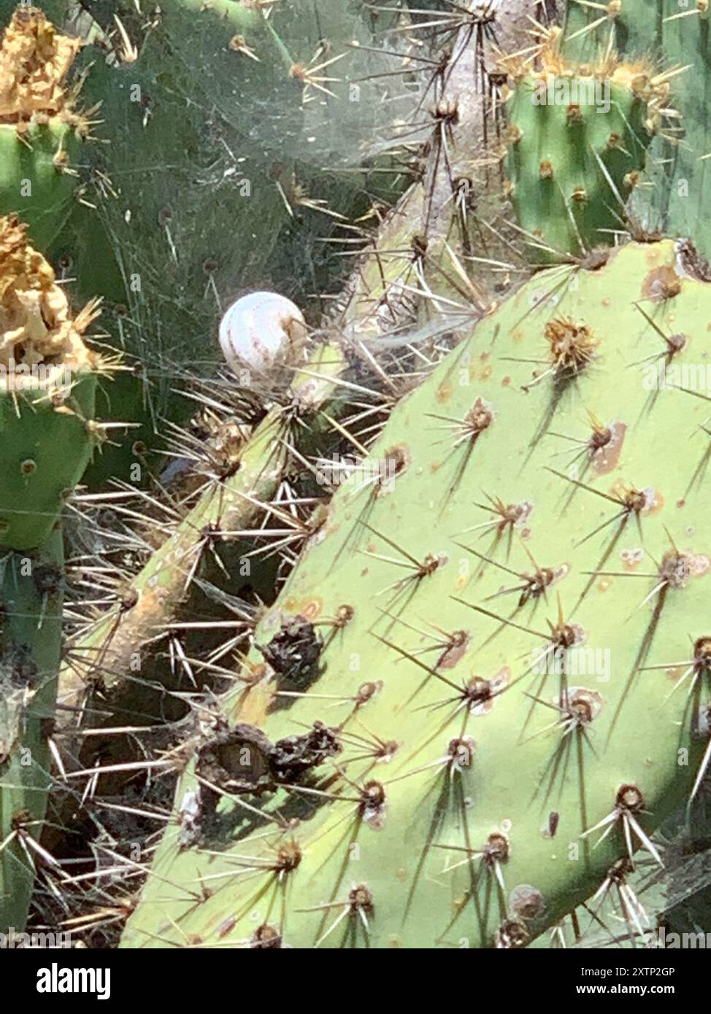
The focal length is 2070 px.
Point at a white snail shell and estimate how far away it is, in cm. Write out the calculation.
Location: (262, 332)
Edge pixels: (221, 347), (302, 315)
Apparent size = √((302 − 221)² + (347 − 315)²) = 87 px
True size ≈ 2.6 cm
Depth = focal length × true size / apparent size = 2070 × 2.6 / 87 = 61.9 cm
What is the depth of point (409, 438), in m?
0.52
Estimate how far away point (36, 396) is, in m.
0.48
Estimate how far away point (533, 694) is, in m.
0.44
